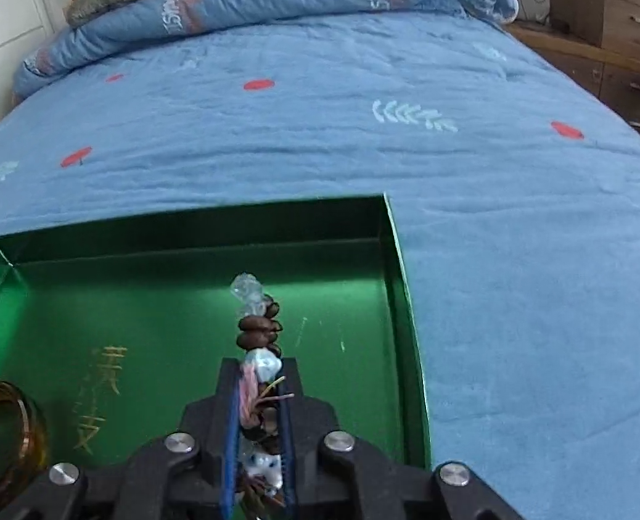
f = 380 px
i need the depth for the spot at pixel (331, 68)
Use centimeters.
49.6 cm or so.
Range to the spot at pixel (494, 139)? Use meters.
0.321 m from the camera.
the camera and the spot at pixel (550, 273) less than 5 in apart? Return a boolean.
False
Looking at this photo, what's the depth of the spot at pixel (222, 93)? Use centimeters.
46.1 cm from the camera.
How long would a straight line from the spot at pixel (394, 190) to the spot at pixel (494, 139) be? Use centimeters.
The distance is about 13.9 cm.
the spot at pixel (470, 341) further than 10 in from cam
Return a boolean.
False
